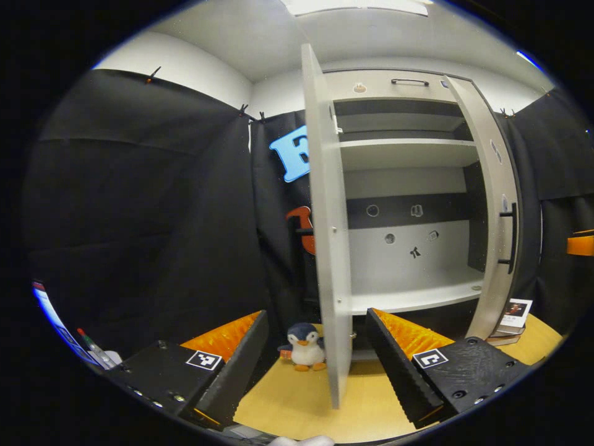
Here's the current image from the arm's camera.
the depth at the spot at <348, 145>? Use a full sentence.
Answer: The distance from the camera to the spot at <348, 145> is 39.9cm.
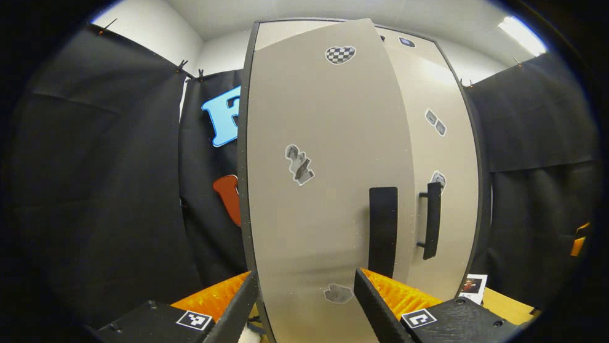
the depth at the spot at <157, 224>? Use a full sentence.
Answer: The distance from the camera to the spot at <157, 224> is 64.9cm.
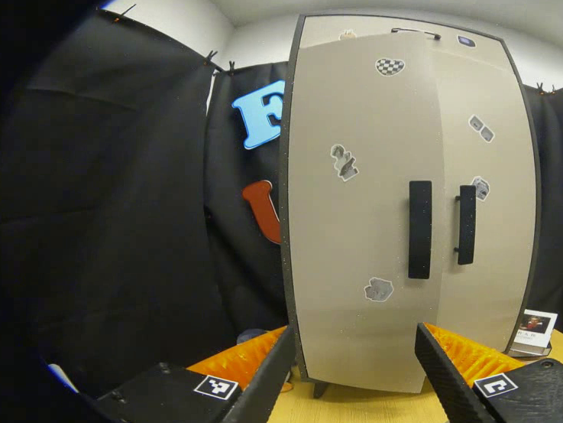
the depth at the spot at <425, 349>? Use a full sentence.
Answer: The distance from the camera to the spot at <425, 349> is 10.0cm.
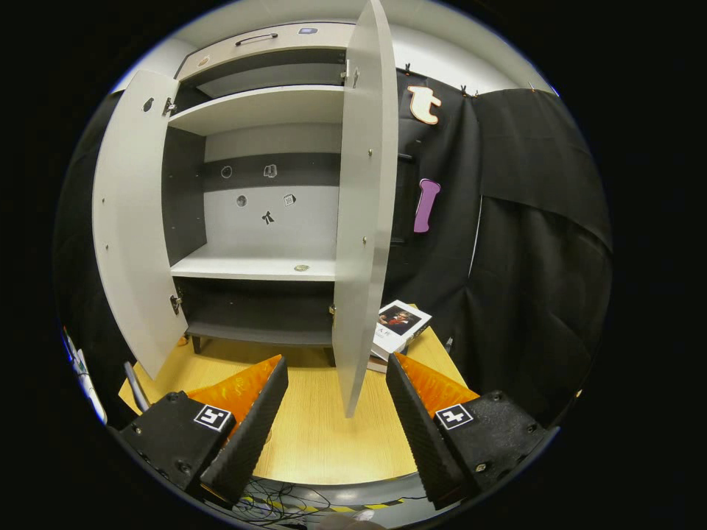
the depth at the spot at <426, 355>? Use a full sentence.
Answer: The distance from the camera to the spot at <426, 355> is 63.1cm.
